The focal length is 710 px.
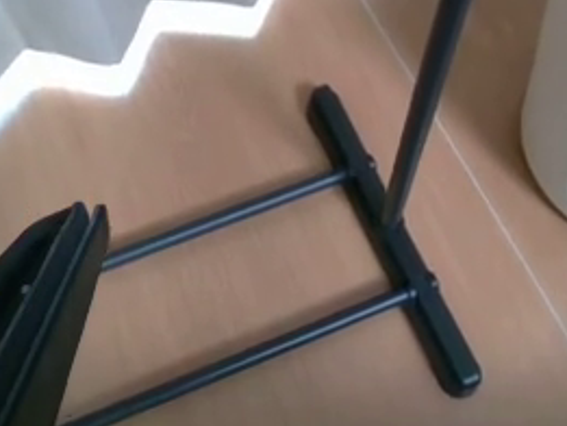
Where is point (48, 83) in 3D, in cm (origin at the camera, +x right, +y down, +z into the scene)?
(-29.5, -16.1, 91.0)

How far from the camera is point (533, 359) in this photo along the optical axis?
743 millimetres

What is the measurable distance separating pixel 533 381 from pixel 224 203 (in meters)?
0.396

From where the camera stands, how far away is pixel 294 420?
720 millimetres

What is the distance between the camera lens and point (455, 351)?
719mm

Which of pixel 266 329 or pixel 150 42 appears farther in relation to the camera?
pixel 150 42

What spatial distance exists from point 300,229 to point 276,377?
17.4 centimetres

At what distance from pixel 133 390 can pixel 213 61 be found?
42.7 cm

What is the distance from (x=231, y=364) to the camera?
0.734m

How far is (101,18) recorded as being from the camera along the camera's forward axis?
2.884ft

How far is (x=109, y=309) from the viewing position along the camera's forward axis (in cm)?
77.7

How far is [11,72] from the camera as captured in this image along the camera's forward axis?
0.921m

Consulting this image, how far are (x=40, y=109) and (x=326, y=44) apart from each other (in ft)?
1.217

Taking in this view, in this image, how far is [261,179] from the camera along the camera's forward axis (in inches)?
33.34

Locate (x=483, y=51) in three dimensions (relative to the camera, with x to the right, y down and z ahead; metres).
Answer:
(0.259, -0.209, 0.926)

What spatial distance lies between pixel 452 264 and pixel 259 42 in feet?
1.262

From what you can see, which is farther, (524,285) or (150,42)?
(150,42)

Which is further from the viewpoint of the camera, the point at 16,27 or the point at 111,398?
the point at 16,27

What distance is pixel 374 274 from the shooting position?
791 mm

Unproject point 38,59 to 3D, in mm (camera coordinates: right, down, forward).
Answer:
(-314, -194, 928)

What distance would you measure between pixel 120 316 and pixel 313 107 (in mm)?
337
